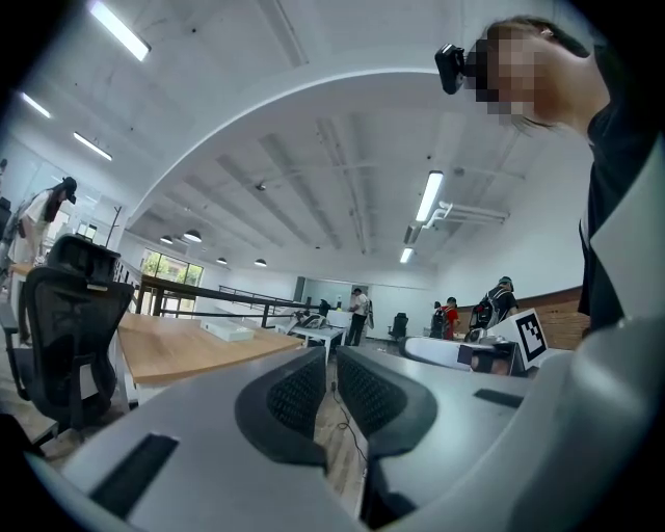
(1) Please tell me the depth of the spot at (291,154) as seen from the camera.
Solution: 104.4 in
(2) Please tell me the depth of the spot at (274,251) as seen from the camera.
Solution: 317.1 in
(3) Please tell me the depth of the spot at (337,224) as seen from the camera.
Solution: 207.3 in
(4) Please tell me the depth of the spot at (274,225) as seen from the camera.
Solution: 236.9 in
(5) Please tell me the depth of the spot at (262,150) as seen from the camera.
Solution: 98.6 in
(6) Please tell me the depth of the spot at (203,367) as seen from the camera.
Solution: 18.5 in
